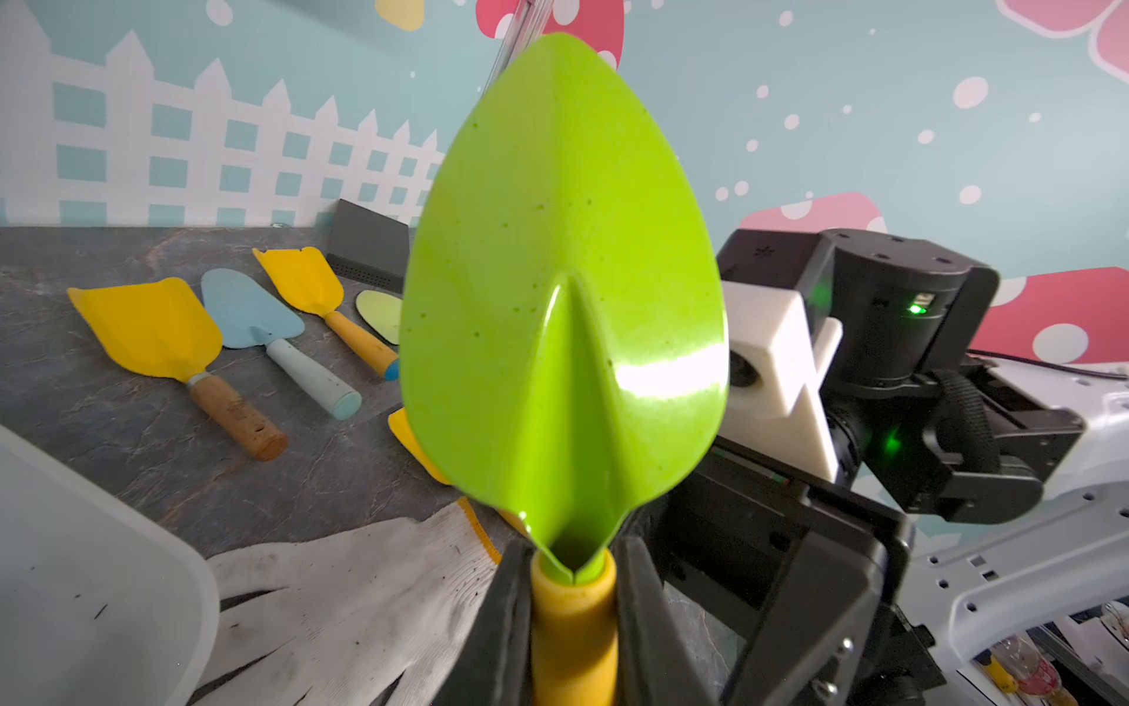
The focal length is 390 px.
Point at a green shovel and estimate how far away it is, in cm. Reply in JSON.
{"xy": [566, 346], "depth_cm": 6.8}
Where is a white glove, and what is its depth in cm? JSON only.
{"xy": [366, 611], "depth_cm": 25.4}
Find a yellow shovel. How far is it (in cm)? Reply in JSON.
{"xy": [159, 334], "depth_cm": 31.0}
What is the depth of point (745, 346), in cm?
9.7
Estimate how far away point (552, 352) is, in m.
0.067
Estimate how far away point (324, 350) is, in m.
0.402
